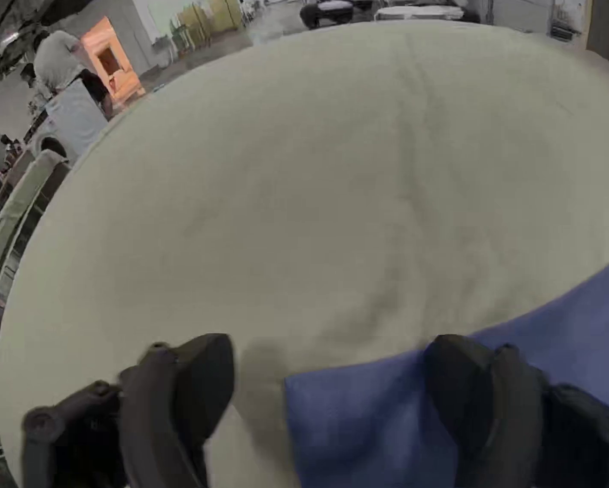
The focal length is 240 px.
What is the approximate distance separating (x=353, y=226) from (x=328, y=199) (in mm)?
26

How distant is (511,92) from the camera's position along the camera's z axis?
17.1 cm

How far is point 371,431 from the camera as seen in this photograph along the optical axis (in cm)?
7.6

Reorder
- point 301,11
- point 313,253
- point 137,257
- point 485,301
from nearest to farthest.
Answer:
point 485,301 → point 313,253 → point 137,257 → point 301,11

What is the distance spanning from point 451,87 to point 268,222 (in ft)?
0.783

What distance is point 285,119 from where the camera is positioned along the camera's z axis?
0.717 feet

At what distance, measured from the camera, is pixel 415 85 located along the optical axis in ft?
0.678

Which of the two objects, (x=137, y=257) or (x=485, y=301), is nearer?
(x=485, y=301)

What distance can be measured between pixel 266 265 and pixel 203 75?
23.40 inches

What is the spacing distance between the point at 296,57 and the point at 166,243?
38.9 cm

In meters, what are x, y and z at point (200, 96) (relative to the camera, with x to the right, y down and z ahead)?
(-0.193, -0.256, 0.360)

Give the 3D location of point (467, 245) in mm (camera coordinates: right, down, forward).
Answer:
(84, 2, 108)

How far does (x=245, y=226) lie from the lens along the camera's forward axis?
15.5 cm

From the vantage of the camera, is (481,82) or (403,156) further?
(481,82)

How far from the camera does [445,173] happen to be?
13.6 cm

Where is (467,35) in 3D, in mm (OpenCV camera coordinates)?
(343, -450, 313)

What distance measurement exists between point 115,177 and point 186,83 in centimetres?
36.7

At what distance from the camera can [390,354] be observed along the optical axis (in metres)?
0.094

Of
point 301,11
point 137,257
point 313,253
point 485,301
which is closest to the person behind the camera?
point 485,301

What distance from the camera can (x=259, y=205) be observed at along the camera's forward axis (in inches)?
6.37

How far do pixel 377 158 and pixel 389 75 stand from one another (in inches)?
6.41

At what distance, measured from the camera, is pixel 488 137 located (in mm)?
143
